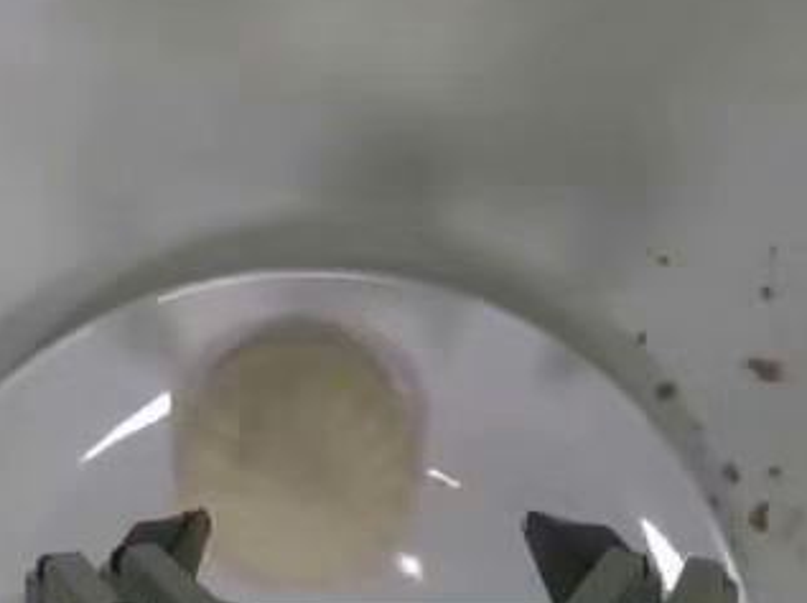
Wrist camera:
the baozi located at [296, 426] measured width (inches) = 3.3
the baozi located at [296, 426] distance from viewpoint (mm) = 279
